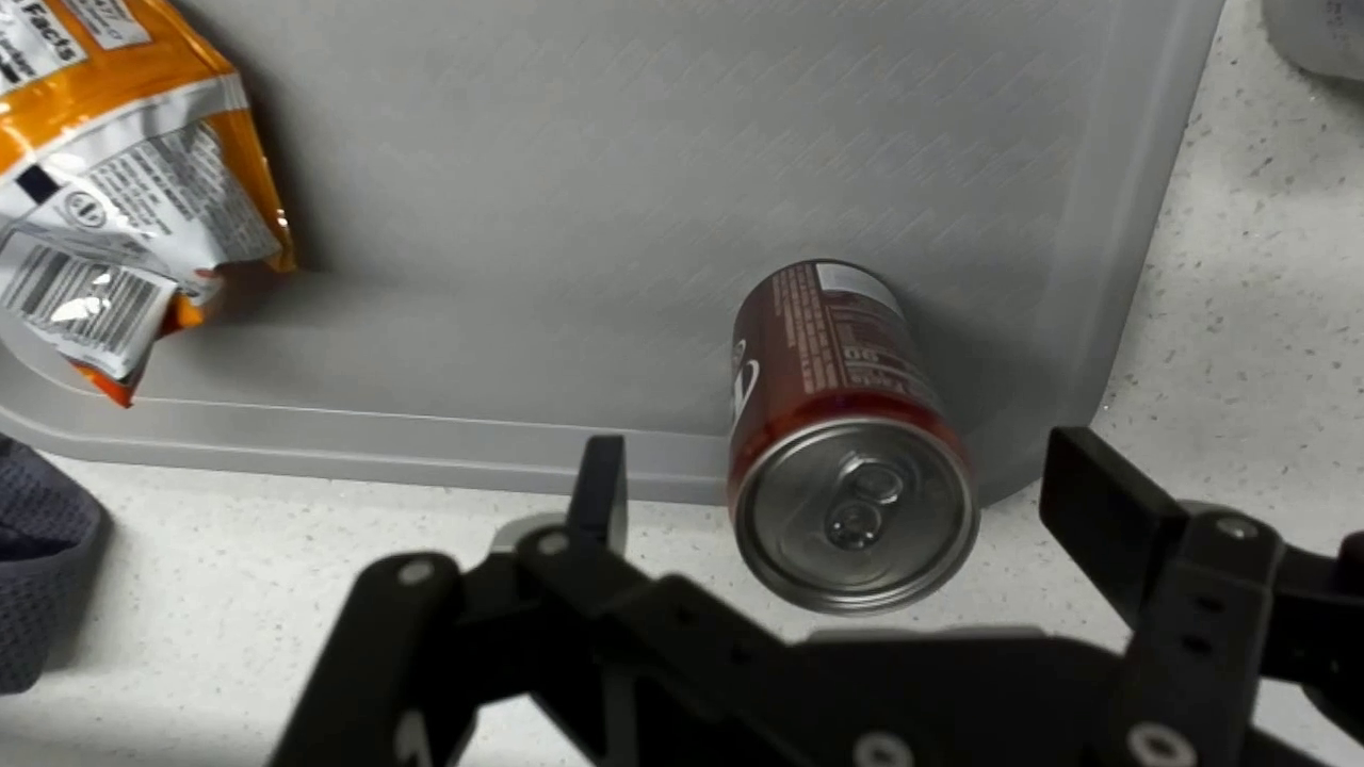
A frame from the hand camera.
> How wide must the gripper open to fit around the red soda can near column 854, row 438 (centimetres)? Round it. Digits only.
5
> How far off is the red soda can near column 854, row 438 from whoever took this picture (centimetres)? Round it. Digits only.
17
